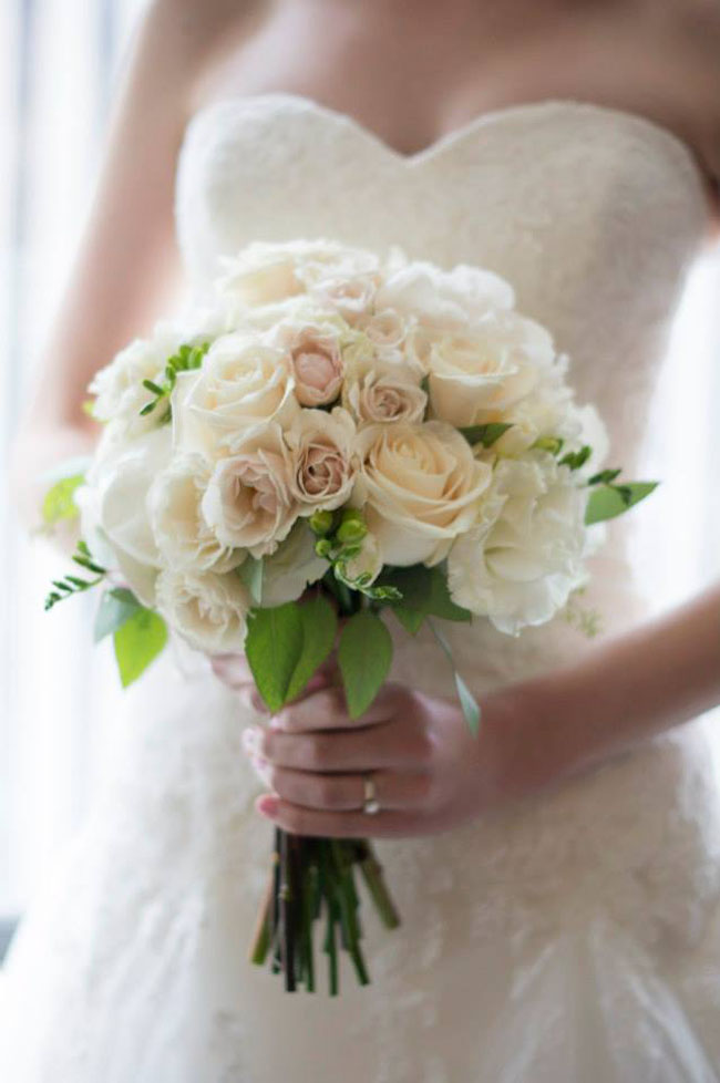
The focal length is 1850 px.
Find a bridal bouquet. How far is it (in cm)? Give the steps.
Location: (337, 499)
Opposite edges: (254, 959), (398, 250)
Size in pixels = sqrt((398 - 254)**2 + (959 - 250)**2) = 723 px
True size ~ 33.0 cm
Depth = focal length * true size / size in pixels = 1850 * 33.0 / 723 = 84.4 cm
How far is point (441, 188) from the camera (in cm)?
106.3
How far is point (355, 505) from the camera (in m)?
0.820
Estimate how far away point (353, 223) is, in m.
1.078
